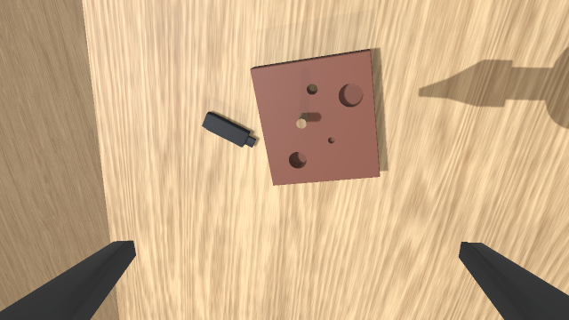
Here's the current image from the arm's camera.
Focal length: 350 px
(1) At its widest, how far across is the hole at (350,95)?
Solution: 1.7 centimetres
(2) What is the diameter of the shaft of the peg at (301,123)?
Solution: 0.7 centimetres
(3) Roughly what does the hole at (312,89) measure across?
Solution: 0.8 centimetres
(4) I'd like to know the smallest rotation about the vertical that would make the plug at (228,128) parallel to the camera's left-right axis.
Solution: 26 degrees
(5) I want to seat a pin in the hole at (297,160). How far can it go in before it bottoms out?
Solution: 1.1 centimetres
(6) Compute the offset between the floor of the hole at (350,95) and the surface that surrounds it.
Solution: 0.7 centimetres
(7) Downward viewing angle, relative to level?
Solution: 65 degrees
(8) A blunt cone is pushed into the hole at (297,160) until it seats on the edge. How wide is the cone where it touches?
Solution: 1.4 centimetres
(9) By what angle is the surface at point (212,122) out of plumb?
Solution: 88 degrees
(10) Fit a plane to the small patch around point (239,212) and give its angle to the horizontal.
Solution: 0 degrees
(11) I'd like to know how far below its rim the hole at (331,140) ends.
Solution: 0.3 centimetres
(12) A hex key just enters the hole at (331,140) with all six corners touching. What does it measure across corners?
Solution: 0.5 centimetres
